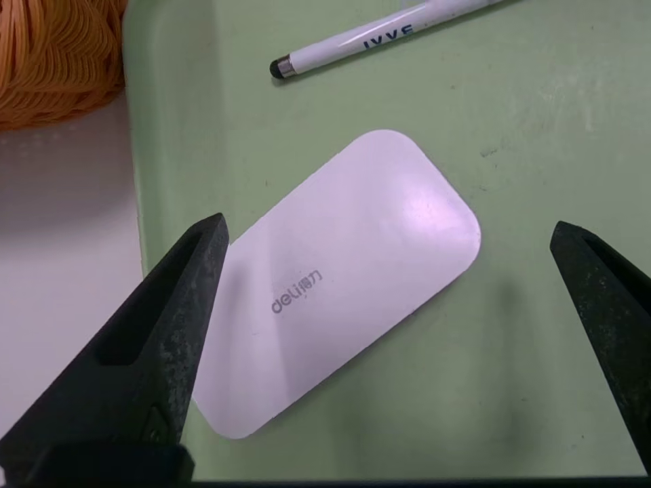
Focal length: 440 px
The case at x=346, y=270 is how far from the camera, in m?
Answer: 0.152 meters
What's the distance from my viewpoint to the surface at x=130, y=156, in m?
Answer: 0.223 meters
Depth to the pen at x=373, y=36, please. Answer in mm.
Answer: 173 millimeters
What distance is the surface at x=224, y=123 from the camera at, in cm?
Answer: 20.2 centimeters
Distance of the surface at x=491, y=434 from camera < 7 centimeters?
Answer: no
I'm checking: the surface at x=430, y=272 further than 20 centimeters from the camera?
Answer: no
